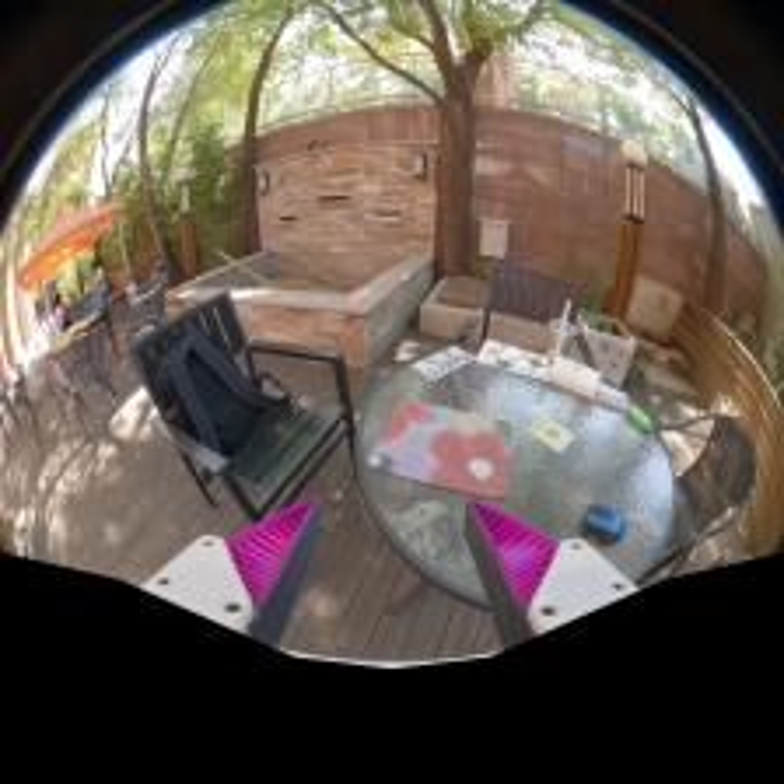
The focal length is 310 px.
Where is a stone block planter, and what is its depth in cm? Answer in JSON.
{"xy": [327, 299], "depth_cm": 204.5}
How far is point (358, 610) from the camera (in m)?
0.890
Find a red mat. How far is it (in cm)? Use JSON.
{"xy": [449, 446], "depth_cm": 58.0}
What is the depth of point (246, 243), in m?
3.605
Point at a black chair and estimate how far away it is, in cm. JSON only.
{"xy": [288, 460], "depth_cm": 93.8}
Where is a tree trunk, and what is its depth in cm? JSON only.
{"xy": [456, 159], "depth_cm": 241.9}
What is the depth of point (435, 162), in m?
2.543
